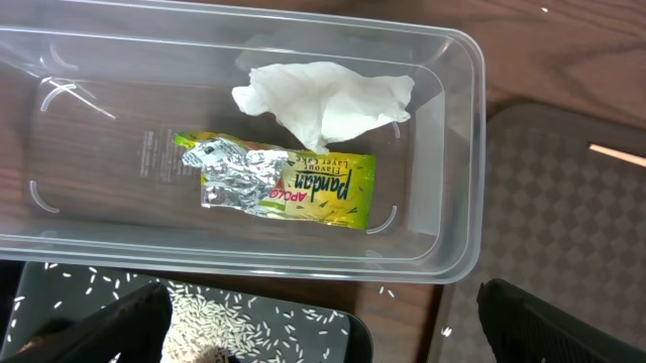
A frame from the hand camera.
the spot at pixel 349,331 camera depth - 250 mm
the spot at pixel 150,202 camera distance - 254 mm
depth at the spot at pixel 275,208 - 239 mm
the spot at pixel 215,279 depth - 250 mm
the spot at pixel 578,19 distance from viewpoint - 281 mm
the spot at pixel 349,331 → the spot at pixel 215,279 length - 110 mm
